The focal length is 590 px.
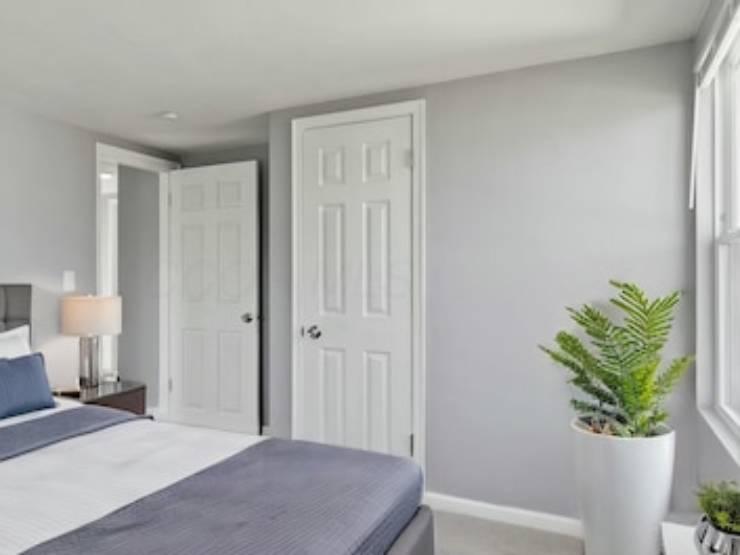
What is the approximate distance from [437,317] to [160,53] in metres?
2.05

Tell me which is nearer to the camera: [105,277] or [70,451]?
[70,451]

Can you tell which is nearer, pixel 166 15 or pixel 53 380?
pixel 166 15

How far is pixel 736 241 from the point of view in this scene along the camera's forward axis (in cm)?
266

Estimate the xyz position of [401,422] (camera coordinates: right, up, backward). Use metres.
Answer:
(0.16, -0.85, -3.52)

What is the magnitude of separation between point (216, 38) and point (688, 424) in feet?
9.33

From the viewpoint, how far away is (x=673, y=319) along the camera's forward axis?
120 inches

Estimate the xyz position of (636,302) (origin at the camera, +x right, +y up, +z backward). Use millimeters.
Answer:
(1165, -113, -2860)

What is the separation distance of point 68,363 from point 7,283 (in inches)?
28.9

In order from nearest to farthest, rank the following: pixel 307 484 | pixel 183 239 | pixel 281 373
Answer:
pixel 307 484, pixel 281 373, pixel 183 239

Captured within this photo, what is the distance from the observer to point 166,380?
469 centimetres

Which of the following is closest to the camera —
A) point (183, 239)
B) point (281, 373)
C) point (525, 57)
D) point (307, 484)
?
point (307, 484)

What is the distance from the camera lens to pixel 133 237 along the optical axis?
4999 millimetres

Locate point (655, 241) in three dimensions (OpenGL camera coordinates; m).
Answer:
(1.34, 0.17, -3.09)

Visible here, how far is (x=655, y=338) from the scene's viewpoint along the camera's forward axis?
2818 mm

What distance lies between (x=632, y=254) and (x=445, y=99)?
4.20 ft

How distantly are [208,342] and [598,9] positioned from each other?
11.2ft

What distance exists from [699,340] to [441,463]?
1425 mm

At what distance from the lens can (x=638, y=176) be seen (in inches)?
123

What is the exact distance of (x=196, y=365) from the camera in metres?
4.65

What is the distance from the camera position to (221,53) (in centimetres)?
280

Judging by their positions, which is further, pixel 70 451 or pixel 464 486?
pixel 464 486

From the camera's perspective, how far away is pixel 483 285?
11.0 ft
